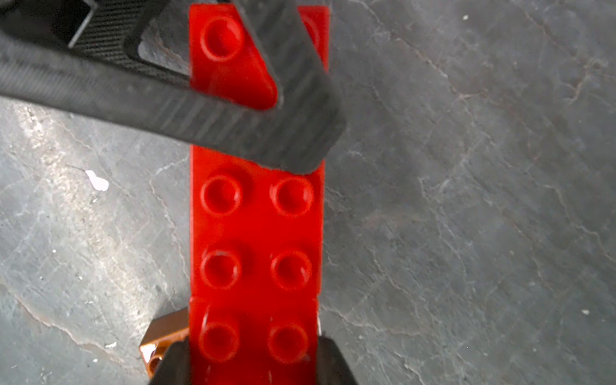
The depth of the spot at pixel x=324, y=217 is 17 cm.
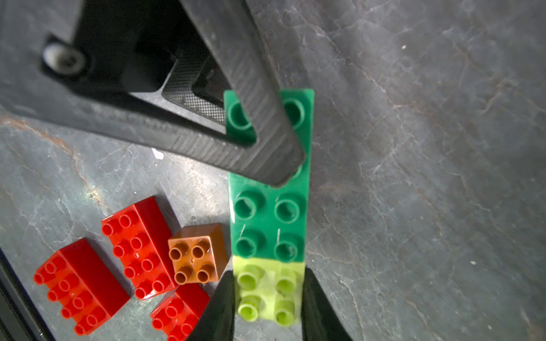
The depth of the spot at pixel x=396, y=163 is 12 cm.
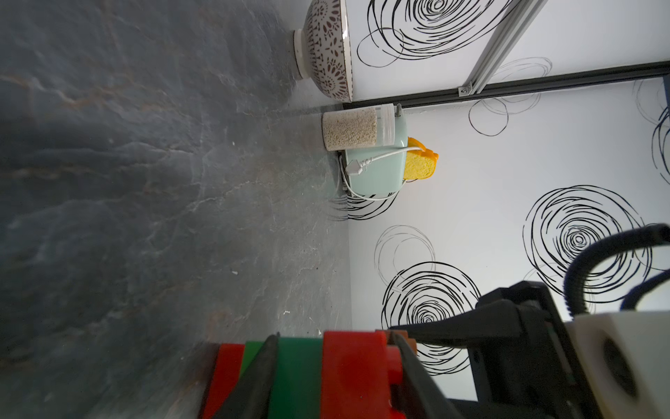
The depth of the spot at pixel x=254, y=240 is 16 cm.
